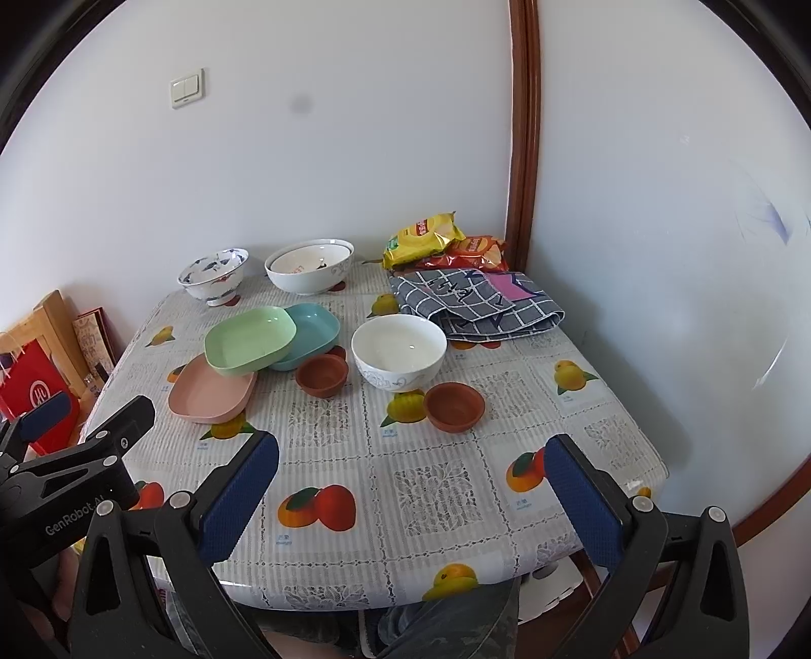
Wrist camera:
Operator: State which way the pink plate at x=201, y=397 must move sideways for it to be horizontally centred in the photo.
Robot: right
Operator: From the viewpoint of the camera, is the white bowl at x=398, y=351 to the right or left of the pink plate at x=201, y=397?
Robot: right
Operator: Moving the brown bowl at x=454, y=406 toward the pink plate at x=201, y=397: is that a move to the left or to the right in this view?
Robot: left
Operator: Would a person carrying the teal plate at x=317, y=326 over to the brown bowl at x=454, y=406 have to move it toward the right or the left side of the photo?
Robot: right
Operator: Hey, can you tell me if the white bowl at x=398, y=351 is wider than 6 cm? (yes/no)
Robot: Yes.
